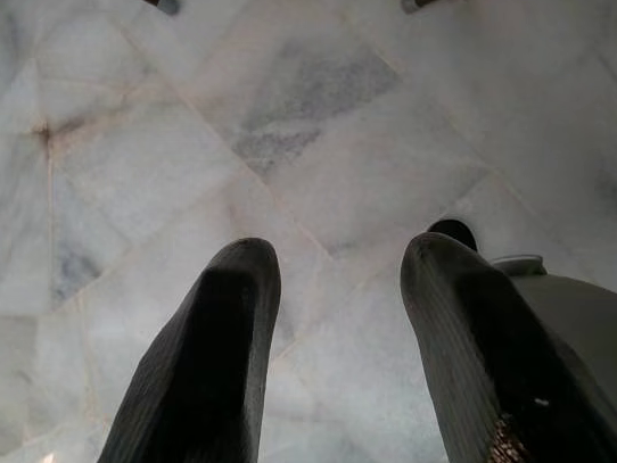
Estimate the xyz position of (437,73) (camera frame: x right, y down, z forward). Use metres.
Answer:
(0.184, -0.225, 0.649)

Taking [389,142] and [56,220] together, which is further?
[56,220]

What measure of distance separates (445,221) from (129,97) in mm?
549

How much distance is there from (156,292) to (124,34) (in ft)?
1.45

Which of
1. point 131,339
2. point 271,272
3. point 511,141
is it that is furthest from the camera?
point 131,339

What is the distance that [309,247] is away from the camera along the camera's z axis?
0.69 m

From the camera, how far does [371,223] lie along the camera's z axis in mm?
668

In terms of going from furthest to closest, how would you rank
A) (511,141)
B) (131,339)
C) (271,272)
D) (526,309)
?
(131,339) → (511,141) → (271,272) → (526,309)

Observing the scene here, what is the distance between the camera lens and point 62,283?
2.600 feet

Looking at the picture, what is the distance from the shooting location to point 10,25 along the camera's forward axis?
0.84 m

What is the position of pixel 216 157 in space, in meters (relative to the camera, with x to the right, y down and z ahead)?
(-0.144, -0.117, 0.724)

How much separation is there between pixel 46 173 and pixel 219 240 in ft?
1.16

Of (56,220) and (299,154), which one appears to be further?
(56,220)

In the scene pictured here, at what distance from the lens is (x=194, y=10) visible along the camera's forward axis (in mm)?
740

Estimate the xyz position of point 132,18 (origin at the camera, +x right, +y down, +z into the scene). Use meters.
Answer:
(-0.299, -0.362, 0.771)

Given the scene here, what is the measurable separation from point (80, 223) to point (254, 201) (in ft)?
1.04

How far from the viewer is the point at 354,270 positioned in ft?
2.21

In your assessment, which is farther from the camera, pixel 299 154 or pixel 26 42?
pixel 26 42

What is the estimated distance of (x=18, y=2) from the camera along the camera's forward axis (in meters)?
0.84

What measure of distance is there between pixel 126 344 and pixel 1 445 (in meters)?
0.33

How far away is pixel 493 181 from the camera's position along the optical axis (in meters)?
0.63

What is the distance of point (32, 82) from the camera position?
0.82 meters

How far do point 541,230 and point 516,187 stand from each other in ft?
0.22
